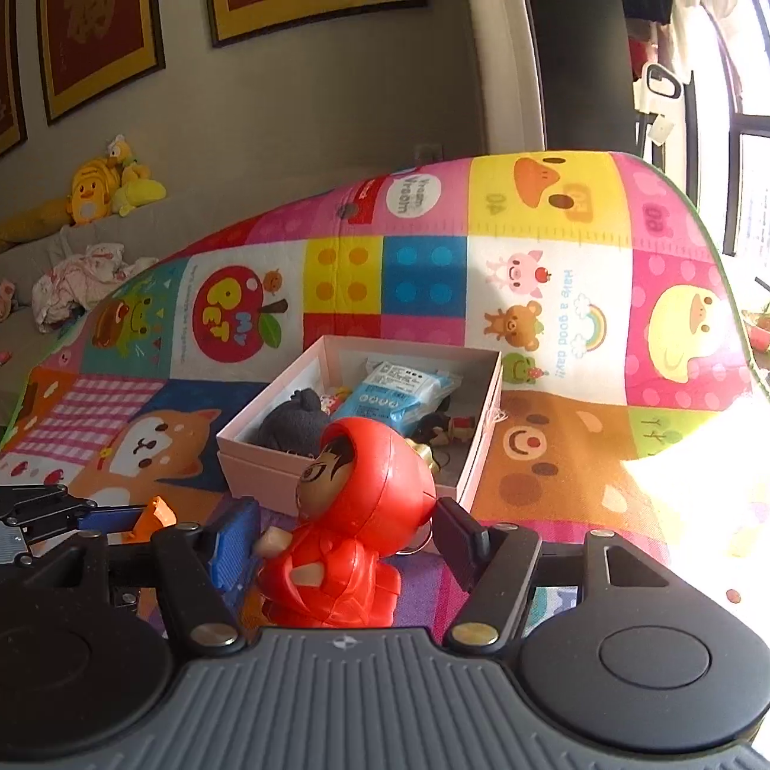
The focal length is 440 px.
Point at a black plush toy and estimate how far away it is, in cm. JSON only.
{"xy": [294, 426], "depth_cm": 33.2}
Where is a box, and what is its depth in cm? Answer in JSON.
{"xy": [265, 474], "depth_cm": 33.1}
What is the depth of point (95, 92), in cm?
119.1
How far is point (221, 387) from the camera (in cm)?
54.9
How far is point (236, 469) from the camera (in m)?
0.347
